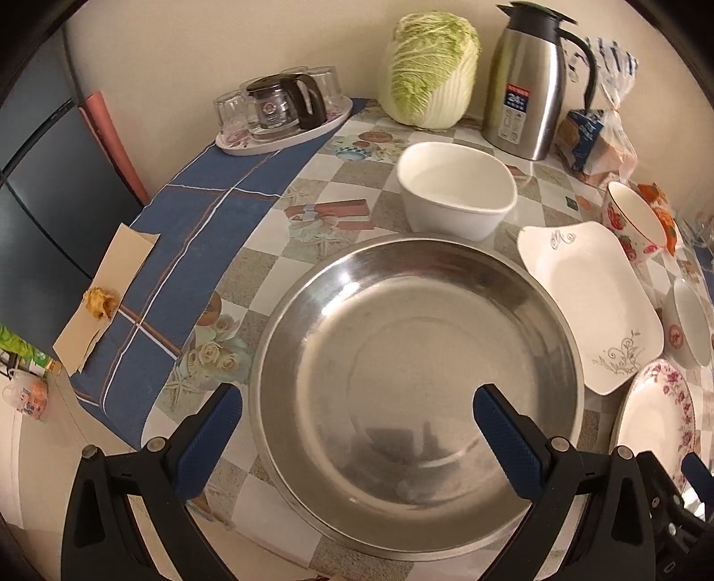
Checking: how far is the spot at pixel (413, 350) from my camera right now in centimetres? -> 20.0 centimetres
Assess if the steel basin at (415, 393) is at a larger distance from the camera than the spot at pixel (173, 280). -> No
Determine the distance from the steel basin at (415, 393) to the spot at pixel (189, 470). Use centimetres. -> 15.5 centimetres
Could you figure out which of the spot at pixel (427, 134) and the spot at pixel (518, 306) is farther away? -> The spot at pixel (427, 134)
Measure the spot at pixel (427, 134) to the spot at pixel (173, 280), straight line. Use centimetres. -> 41.5 centimetres
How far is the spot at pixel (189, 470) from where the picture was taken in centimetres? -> 5.9 centimetres
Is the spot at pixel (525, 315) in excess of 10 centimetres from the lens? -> Yes
